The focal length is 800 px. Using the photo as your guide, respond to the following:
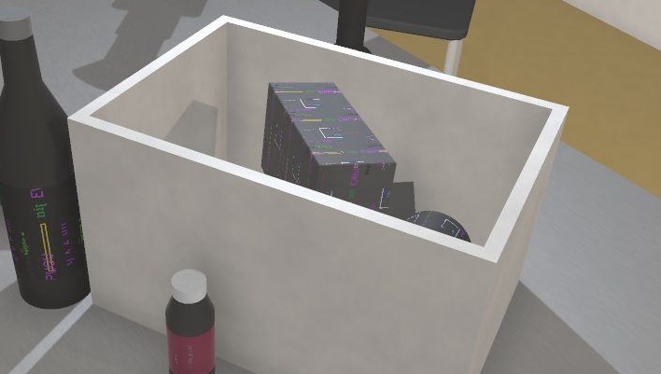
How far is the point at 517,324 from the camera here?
838 millimetres

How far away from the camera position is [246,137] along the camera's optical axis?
0.942m

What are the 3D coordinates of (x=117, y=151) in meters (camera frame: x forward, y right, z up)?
(0.680, -0.182, 0.030)

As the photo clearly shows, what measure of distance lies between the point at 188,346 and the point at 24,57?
28.3 centimetres

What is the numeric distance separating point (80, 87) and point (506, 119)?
66.6 cm

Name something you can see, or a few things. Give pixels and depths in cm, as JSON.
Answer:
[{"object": "box", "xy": [325, 145], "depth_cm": 68.4}, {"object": "bottle", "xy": [35, 173], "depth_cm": 70.7}]

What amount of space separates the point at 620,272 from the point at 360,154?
1.337ft

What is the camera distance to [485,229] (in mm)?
864

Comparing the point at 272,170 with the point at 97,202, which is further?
the point at 272,170

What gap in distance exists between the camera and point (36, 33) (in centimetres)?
130.6

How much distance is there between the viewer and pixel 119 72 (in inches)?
47.94

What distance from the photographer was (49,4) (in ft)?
4.597

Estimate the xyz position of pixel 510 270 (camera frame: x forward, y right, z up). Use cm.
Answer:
(72.2, 16.1, -7.5)

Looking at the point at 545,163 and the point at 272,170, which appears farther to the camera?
the point at 272,170

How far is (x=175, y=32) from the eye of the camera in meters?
1.346

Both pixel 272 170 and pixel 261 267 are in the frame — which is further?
pixel 272 170

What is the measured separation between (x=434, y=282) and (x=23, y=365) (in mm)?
401

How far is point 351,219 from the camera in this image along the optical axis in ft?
1.993
